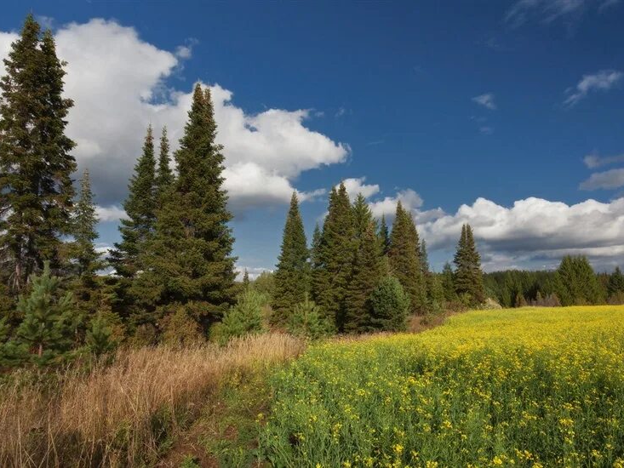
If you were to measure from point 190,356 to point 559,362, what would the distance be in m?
8.54

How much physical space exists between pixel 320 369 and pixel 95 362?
16.6 feet

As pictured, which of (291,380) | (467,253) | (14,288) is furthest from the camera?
(467,253)

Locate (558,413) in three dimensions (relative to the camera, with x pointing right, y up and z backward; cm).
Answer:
(355, -260, -502)

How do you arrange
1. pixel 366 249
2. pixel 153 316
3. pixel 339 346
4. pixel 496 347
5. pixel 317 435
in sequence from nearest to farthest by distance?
pixel 317 435
pixel 496 347
pixel 339 346
pixel 153 316
pixel 366 249

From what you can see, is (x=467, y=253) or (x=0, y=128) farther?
(x=467, y=253)

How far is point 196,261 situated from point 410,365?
1491cm

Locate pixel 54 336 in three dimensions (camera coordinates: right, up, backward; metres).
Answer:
(-7.05, -2.83, -10.66)

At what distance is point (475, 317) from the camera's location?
3491 cm

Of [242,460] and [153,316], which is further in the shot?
[153,316]

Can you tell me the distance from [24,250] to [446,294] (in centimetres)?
6586

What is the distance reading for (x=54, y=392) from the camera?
6.35 meters

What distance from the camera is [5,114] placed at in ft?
56.4

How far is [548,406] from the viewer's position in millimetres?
5293

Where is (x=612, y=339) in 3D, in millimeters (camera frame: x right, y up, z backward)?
(10334, -3621, -11814)

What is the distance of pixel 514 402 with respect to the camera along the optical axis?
540cm

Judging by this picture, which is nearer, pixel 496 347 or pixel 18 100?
pixel 496 347

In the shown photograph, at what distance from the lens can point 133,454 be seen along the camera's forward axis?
486 centimetres

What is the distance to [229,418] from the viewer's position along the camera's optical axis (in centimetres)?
635

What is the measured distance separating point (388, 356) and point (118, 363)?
682cm

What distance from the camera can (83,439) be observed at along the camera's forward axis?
16.5ft

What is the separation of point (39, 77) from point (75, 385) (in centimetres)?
1754

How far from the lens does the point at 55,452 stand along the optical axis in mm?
4290
